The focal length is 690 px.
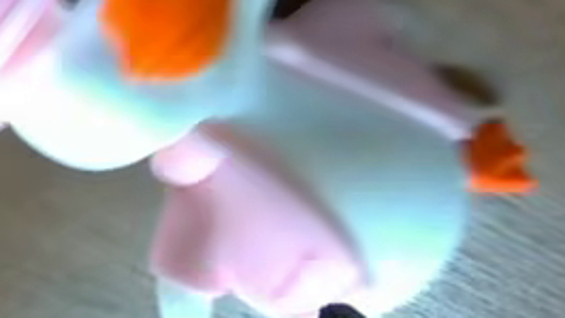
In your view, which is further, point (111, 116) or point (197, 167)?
point (197, 167)

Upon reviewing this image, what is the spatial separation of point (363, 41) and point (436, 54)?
30 mm

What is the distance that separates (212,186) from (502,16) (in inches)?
2.95

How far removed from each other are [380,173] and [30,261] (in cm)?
9.6

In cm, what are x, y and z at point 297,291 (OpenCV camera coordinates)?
(0.2, 2.2, 12.3)

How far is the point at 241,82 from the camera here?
0.115 metres

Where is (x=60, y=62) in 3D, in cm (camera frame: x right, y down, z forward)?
(-3.2, -1.4, 9.5)

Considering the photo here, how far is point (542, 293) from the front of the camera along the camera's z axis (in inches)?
7.94

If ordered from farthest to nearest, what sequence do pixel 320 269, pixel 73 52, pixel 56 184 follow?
pixel 56 184 > pixel 320 269 > pixel 73 52

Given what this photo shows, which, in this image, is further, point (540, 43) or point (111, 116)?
point (540, 43)

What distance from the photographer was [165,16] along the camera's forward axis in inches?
3.83

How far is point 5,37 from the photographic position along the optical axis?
0.093 meters

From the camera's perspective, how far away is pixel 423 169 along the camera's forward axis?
0.426ft

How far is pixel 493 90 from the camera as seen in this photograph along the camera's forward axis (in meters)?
0.166

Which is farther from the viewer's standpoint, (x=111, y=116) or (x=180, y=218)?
(x=180, y=218)

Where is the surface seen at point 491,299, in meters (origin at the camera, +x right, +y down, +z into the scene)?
(0.053, 0.036, 0.201)

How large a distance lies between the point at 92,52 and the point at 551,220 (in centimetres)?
13.4

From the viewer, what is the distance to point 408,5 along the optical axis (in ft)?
0.495

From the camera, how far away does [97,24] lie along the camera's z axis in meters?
0.094

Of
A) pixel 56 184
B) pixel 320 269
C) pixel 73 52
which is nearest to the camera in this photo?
pixel 73 52

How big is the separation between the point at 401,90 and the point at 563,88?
5.5 cm

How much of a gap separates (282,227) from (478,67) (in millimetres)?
67

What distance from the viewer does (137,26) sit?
0.096 metres
